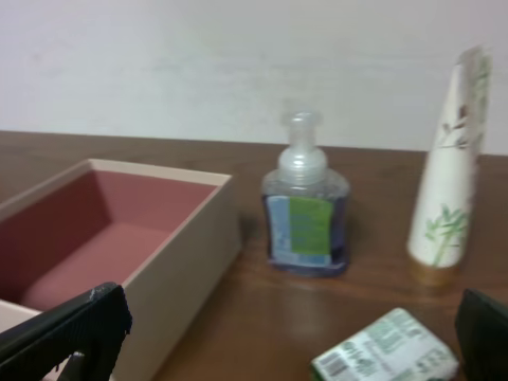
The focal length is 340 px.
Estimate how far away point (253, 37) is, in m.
0.563
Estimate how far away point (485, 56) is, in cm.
23.0
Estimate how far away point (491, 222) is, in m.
0.408
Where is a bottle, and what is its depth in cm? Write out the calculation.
Location: (305, 189)
Opposite edges: (262, 194), (347, 194)
Span in pixels = 347 − 262 = 85 px
True span ≈ 7.6 cm
Distance = focal length × true span / span in pixels = 340 × 7.6 / 85 = 30.4 cm
